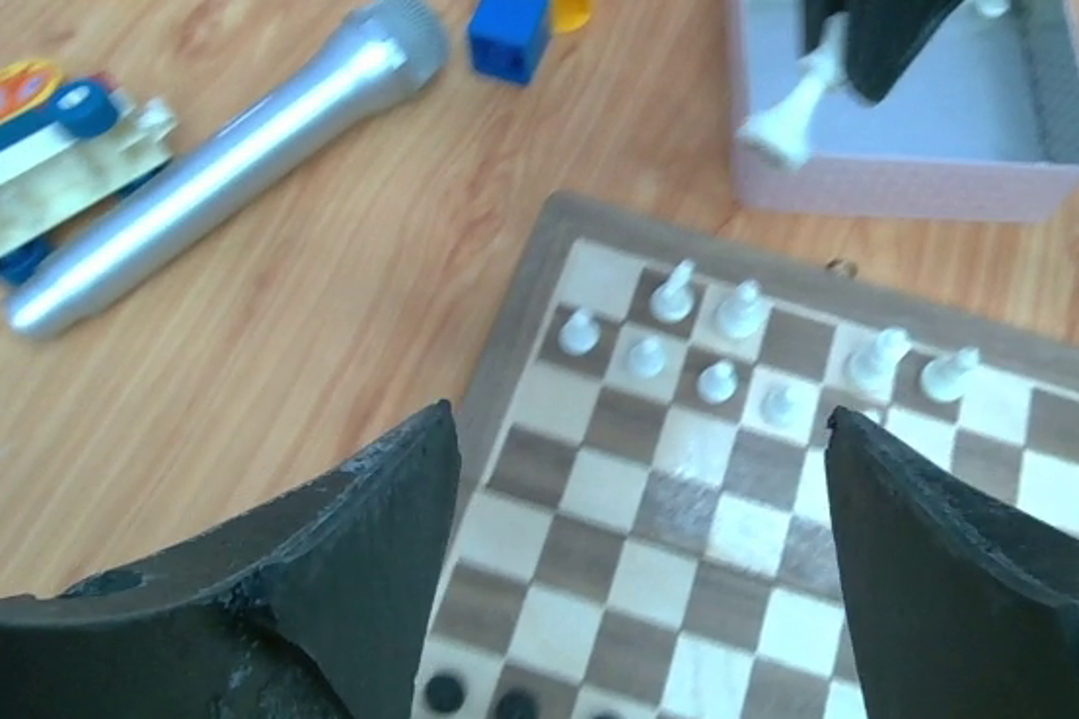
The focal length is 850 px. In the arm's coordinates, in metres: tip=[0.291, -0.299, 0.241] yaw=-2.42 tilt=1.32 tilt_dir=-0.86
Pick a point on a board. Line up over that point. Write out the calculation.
Board: pixel (637, 597)
Going straight down, the gripper lands at: (631, 583)
Error right in the picture ≈ 0.002 m
Error up in the picture ≈ -0.005 m
Picture right, in the arm's axes = (cos(yaw), sin(yaw)) = (cos(-2.42), sin(-2.42)) = (-0.751, -0.661)
Picture up, in the arm's axes = (-sin(yaw), cos(yaw)) = (0.661, -0.751)
Move = error right * picture right + error up * picture up = 0.002 * (-0.751, -0.661) + (-0.005) * (0.661, -0.751) = (-0.005, 0.002) m
Goal = tip + move = (0.291, -0.299) + (-0.005, 0.002) = (0.286, -0.297) m
Length of the move = sqrt((-0.005)^2 + 0.002^2) = 0.005 m
Lined up already (within 0.02 m)? 0.005 < 0.02, so yes
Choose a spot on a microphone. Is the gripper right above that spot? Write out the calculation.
Microphone: pixel (378, 57)
Going straight down, the gripper lands at: (631, 583)
Error right in the picture ≈ -0.125 m
Error up in the picture ≈ 0.239 m
Picture right, in the arm's axes = (cos(yaw), sin(yaw)) = (cos(-2.42), sin(-2.42)) = (-0.751, -0.661)
Picture up, in the arm's axes = (-sin(yaw), cos(yaw)) = (0.661, -0.751)
Move = error right * picture right + error up * picture up = -0.125 * (-0.751, -0.661) + 0.239 * (0.661, -0.751) = (0.252, -0.097) m
Goal = tip + move = (0.291, -0.299) + (0.252, -0.097) = (0.543, -0.396) m
Length of the move = sqrt(0.252^2 + (-0.097)^2) = 0.270 m
Lined up (within 0.02 m)? 0.270 >= 0.02, so no
